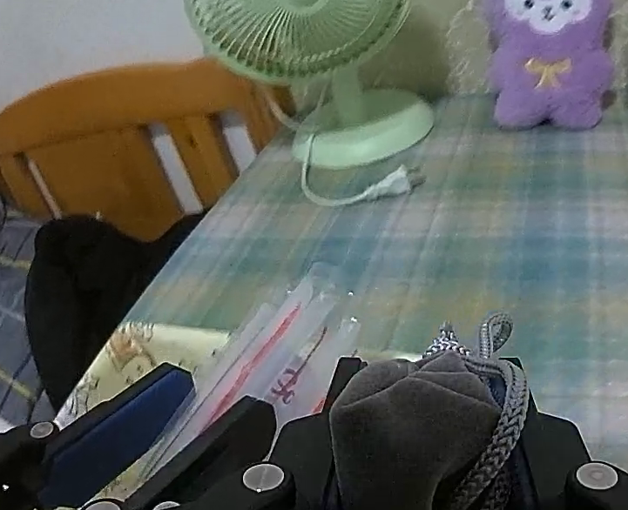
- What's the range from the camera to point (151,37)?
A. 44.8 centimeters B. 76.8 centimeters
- B.
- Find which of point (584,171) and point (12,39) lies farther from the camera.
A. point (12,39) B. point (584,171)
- A.
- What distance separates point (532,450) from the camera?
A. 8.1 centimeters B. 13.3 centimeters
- A.
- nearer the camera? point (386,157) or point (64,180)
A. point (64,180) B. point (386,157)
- B.
